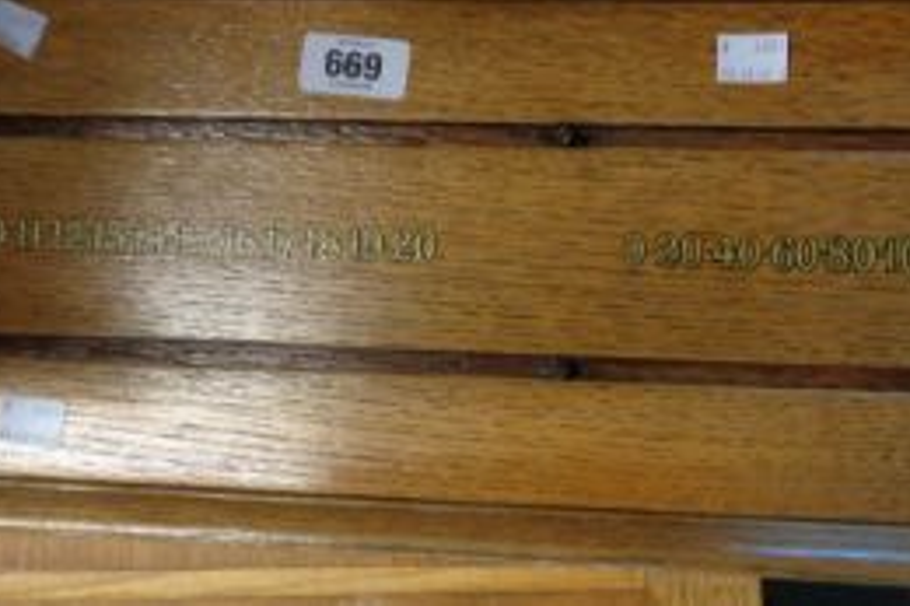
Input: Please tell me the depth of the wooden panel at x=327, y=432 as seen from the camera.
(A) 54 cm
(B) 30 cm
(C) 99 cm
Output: C
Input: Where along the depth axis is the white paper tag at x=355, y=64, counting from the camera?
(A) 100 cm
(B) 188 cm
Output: A
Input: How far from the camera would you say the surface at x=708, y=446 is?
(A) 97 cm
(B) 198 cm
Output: A
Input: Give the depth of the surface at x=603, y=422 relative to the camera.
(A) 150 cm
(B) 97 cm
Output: B
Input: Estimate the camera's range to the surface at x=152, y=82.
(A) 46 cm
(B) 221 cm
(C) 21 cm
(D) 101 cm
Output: D
